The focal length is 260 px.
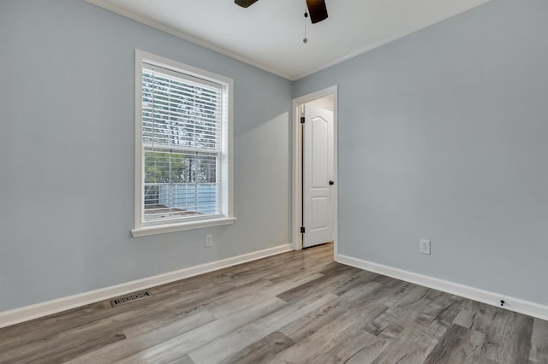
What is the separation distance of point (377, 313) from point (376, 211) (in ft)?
3.94

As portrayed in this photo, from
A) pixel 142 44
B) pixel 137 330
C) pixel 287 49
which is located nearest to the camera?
pixel 137 330

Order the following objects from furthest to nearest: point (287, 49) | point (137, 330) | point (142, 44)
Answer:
point (287, 49), point (142, 44), point (137, 330)

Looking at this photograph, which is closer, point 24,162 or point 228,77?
point 24,162

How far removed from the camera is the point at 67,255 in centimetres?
208

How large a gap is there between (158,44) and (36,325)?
2.56 meters

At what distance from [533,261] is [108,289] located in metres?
3.46

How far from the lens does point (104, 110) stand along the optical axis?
2264mm

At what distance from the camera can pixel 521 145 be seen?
202cm

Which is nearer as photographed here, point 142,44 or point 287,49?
point 142,44

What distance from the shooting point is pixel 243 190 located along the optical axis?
10.7 feet

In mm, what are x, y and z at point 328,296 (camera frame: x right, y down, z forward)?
(482, 1022, 2291)

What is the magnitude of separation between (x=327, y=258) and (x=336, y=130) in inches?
66.2

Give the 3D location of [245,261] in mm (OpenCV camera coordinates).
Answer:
(-359, 1003, 3236)

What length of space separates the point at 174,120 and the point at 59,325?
194 centimetres

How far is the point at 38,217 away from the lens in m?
1.97

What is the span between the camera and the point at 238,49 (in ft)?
9.98

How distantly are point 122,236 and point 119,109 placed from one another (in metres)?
1.15

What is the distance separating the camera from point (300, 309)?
2061mm

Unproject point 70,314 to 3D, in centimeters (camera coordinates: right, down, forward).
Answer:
(-156, 102, 199)

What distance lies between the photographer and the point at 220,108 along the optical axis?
308 cm

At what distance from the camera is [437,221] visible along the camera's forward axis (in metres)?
2.46

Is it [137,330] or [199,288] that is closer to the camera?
[137,330]
